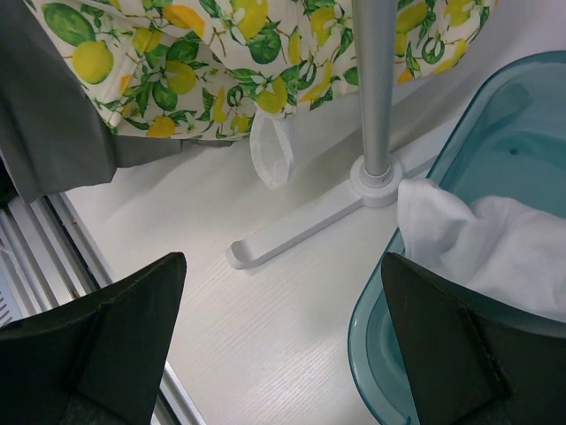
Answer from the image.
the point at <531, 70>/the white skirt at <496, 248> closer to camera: the white skirt at <496, 248>
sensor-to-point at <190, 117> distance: 26 cm
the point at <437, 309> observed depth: 10 cm
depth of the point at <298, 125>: 26 cm
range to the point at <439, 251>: 29 cm
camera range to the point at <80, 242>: 47 cm
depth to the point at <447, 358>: 9 cm
